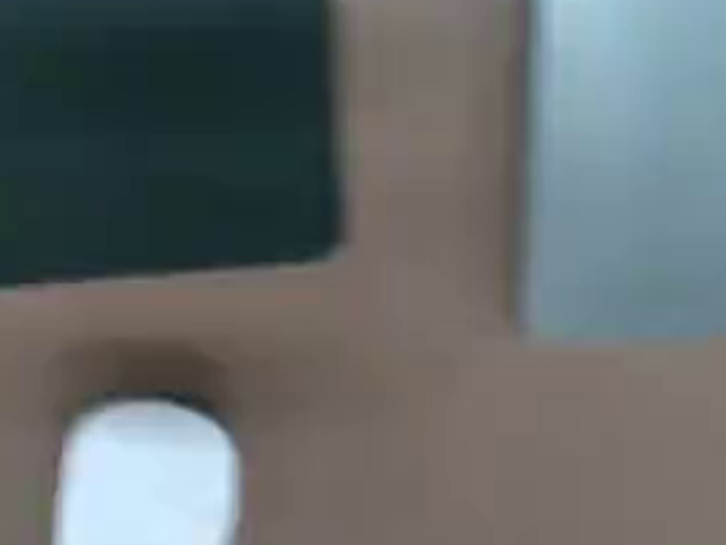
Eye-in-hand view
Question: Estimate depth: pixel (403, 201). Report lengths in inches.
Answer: It's about 13.3 in away.

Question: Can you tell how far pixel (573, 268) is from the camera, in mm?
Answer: Pixel (573, 268) sits about 343 mm away.

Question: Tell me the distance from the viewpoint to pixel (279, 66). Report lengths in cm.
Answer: About 32.0 cm.

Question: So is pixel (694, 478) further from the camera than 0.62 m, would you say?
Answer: No.

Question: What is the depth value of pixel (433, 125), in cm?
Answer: Estimated at 33.1 cm.

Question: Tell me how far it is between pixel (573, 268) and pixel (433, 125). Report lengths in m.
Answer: Just about 0.064 m.

